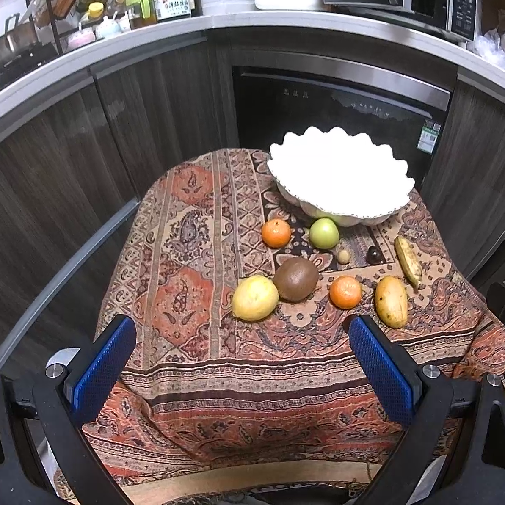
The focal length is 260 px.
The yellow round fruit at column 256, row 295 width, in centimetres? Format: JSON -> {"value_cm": 5.3}
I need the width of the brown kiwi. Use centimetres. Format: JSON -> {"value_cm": 6.1}
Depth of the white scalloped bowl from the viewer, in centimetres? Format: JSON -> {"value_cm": 50.7}
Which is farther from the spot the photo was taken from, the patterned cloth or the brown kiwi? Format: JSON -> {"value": "brown kiwi"}
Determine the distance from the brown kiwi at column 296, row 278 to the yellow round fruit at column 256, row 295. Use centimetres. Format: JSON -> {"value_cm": 5.8}
